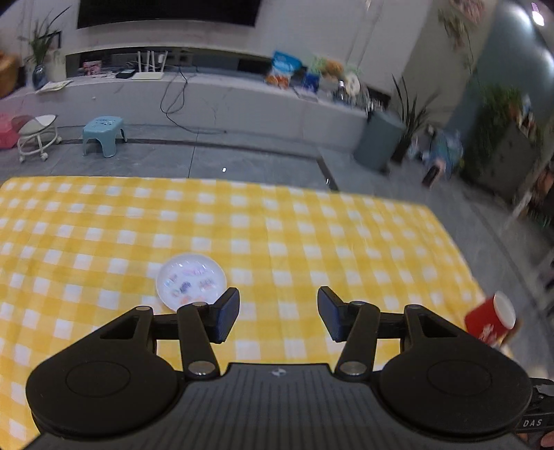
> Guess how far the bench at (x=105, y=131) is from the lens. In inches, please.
The camera is 40.5in from the bench at (x=105, y=131).
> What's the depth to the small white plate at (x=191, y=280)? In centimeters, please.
The small white plate at (x=191, y=280) sits about 34.3cm away.
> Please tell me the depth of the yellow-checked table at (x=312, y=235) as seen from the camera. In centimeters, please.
I'd estimate 47.4cm.
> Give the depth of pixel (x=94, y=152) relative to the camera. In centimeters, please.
That's 112.0cm.
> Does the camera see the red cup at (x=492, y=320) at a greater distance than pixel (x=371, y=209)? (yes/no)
no
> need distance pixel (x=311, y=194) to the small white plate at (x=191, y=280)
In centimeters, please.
Approximately 33.4cm.
